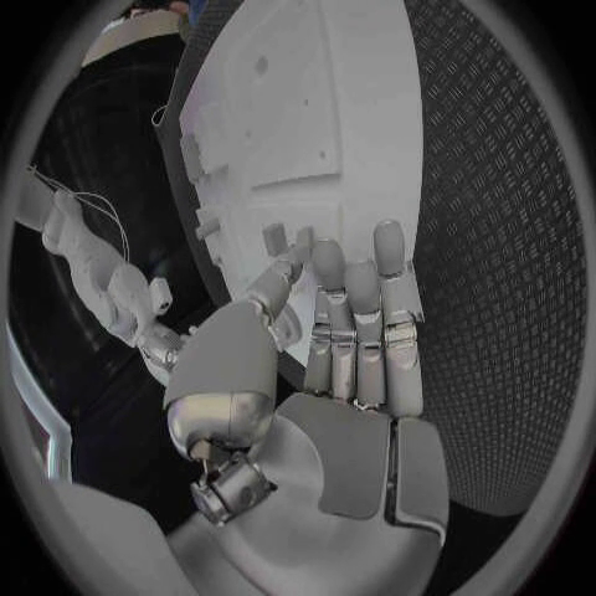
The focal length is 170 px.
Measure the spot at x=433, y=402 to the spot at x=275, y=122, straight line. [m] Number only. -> 0.246
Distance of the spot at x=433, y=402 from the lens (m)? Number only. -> 0.118
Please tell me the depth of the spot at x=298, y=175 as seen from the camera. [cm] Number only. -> 11.3
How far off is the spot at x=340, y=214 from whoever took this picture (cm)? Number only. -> 11.1
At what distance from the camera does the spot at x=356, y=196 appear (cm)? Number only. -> 10.1
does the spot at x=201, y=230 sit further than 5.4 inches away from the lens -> Yes
